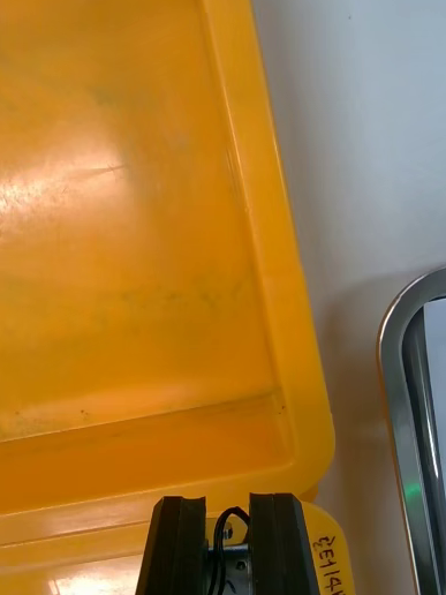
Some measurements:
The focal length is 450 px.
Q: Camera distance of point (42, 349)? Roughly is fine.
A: about 25 cm
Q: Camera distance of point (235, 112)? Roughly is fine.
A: about 16 cm
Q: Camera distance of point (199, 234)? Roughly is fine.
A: about 23 cm
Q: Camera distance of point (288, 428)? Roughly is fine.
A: about 18 cm
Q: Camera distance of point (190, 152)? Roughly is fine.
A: about 23 cm
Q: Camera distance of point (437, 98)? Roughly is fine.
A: about 22 cm
